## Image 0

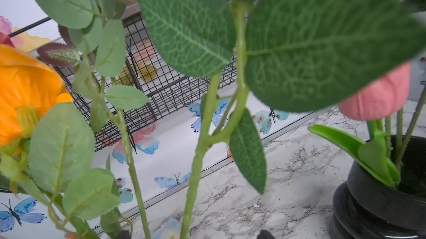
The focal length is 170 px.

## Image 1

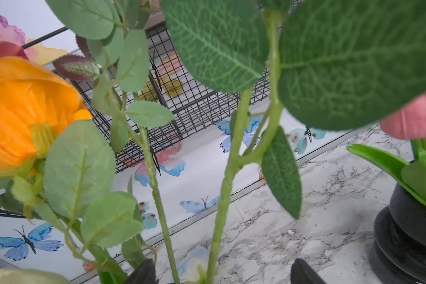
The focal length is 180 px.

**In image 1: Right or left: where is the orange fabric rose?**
Left.

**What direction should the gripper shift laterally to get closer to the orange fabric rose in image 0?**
Left.

